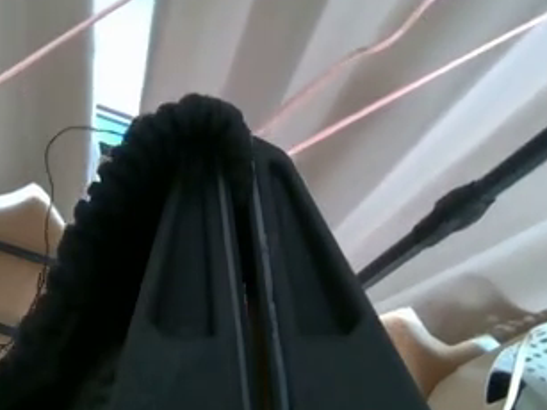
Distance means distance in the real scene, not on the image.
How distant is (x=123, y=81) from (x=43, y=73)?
0.509ft

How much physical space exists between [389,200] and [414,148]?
0.467ft

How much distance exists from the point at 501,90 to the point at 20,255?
988 mm

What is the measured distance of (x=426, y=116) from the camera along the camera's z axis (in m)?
0.719

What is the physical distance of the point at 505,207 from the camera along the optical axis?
88.4cm

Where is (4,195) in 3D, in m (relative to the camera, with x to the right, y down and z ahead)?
(-0.604, -0.021, 1.232)

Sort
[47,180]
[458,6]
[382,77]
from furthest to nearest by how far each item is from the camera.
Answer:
[47,180] → [382,77] → [458,6]

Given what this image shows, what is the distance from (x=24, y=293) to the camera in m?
1.177

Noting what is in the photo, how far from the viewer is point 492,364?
3.676 feet

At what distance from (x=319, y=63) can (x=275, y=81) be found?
0.057 metres

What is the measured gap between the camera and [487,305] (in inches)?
47.10

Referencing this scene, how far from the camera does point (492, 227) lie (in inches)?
36.36

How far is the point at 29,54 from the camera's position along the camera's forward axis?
0.840 meters

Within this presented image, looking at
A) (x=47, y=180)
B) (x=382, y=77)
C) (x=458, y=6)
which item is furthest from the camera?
(x=47, y=180)

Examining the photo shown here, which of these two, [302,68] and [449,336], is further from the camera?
[449,336]

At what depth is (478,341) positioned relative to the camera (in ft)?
4.231

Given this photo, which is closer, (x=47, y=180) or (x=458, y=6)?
(x=458, y=6)

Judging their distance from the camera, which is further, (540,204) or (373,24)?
(540,204)

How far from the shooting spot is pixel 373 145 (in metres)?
0.816

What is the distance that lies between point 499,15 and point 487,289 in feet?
2.287

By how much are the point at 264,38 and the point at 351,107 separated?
190 millimetres

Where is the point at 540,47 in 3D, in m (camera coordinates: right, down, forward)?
(0.253, -0.152, 0.588)

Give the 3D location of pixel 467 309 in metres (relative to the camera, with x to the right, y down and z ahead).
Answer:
(0.382, 0.208, 1.234)
